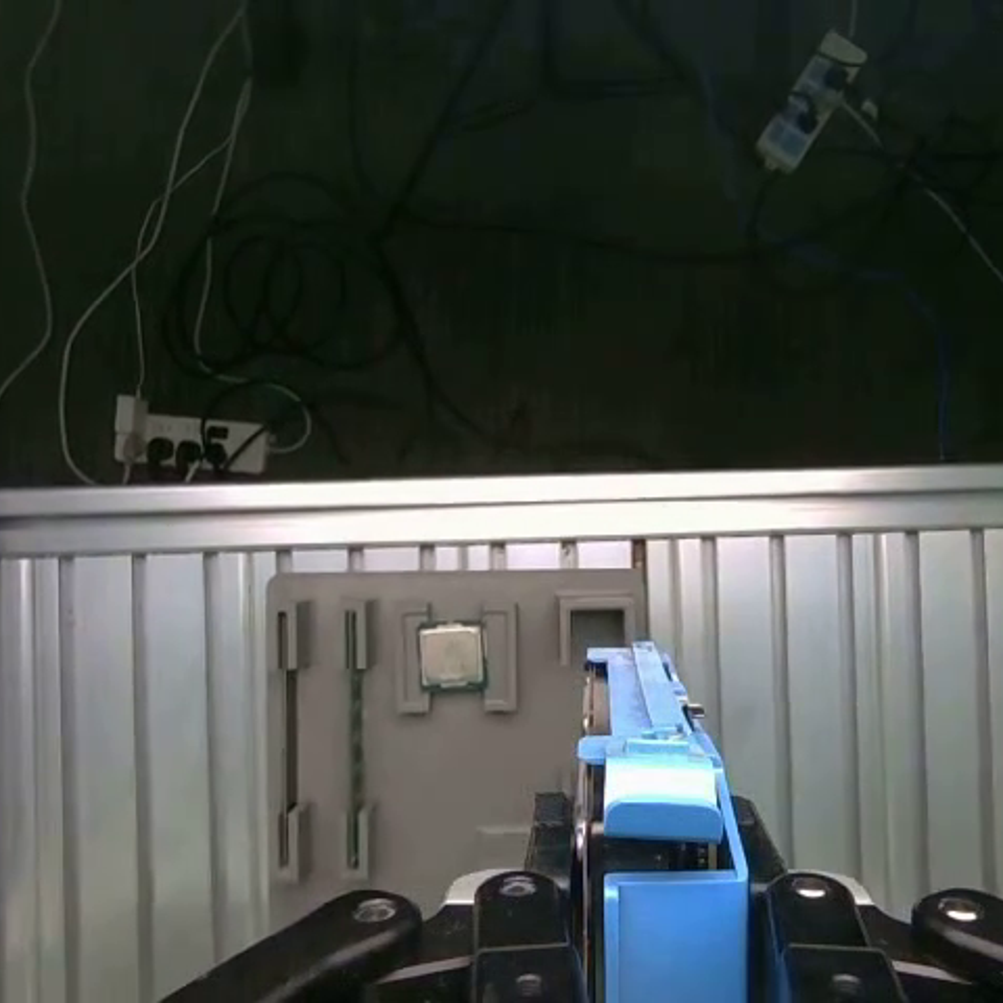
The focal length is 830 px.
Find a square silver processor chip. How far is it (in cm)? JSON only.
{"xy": [452, 663], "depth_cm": 44.3}
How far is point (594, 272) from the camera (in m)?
1.302
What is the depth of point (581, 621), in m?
0.454
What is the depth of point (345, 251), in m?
1.287
